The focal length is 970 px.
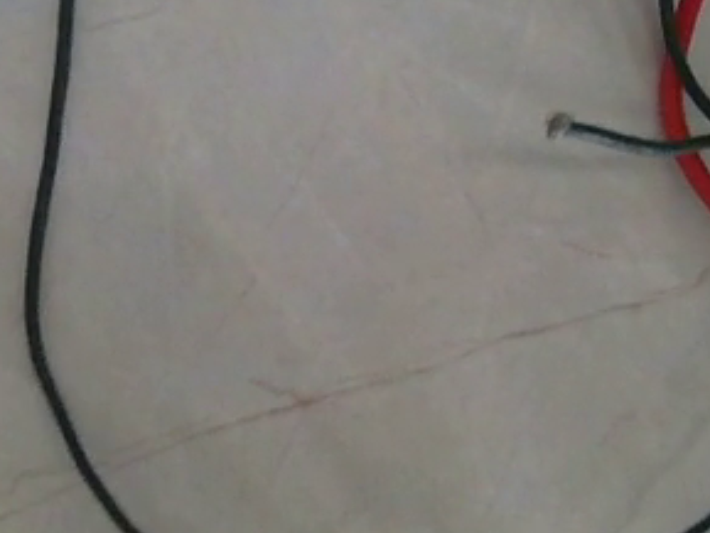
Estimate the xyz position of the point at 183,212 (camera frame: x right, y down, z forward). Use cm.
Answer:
(-2.2, -0.7, 12.3)

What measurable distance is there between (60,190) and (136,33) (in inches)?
0.85

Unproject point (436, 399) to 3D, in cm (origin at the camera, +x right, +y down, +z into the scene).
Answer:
(1.1, 1.8, 13.3)

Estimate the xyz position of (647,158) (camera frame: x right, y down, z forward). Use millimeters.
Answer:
(40, -15, 140)

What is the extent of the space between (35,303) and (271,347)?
0.101 feet

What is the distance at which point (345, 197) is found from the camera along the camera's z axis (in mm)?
129

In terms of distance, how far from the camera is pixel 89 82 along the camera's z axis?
0.394 feet

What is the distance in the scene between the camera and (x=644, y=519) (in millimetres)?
141

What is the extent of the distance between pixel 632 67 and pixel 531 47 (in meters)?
0.015

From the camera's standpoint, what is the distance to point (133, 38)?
0.122 metres

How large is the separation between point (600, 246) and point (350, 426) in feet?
0.141

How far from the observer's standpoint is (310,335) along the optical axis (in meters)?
0.128

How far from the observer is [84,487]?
0.394 feet

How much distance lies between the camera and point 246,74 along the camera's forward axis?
125 mm

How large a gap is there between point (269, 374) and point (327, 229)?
2.1 centimetres

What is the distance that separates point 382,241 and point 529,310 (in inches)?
0.91

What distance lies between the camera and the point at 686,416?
14.3 cm

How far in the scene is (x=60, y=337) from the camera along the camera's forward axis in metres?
0.119
